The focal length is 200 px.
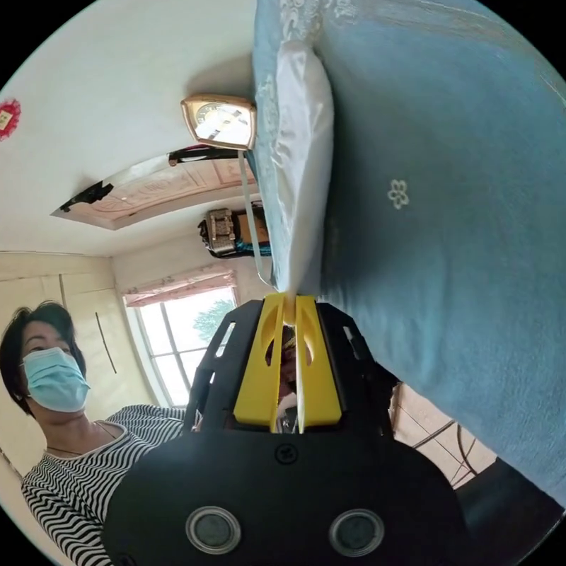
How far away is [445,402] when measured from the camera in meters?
0.109

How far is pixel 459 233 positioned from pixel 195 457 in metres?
0.170

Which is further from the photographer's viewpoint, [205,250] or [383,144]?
[205,250]

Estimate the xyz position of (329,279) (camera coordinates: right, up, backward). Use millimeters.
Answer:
(82, 6, -346)

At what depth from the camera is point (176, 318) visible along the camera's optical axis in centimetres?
377.7

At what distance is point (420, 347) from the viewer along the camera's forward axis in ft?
0.465

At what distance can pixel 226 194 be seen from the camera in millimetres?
2366

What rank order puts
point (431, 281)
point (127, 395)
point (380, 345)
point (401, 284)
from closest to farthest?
1. point (431, 281)
2. point (401, 284)
3. point (380, 345)
4. point (127, 395)

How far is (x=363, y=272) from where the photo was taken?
23.2 centimetres

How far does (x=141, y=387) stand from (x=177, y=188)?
410.6 cm

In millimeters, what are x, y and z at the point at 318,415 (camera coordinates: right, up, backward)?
(12, -44, -56)

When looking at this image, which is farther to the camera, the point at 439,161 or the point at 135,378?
the point at 135,378

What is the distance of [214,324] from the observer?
12.540 ft

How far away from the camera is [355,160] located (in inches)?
7.69

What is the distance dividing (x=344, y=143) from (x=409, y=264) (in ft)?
0.548

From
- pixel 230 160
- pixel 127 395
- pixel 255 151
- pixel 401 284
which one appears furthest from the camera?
pixel 127 395

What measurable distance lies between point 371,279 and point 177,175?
212.9 centimetres

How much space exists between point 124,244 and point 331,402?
4002 millimetres

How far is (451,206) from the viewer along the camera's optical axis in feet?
0.316

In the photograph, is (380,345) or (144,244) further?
(144,244)

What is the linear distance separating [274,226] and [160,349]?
436.0 centimetres

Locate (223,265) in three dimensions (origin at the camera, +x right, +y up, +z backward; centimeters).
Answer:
(-110.9, 33.1, -357.3)

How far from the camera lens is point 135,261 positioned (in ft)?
10.787
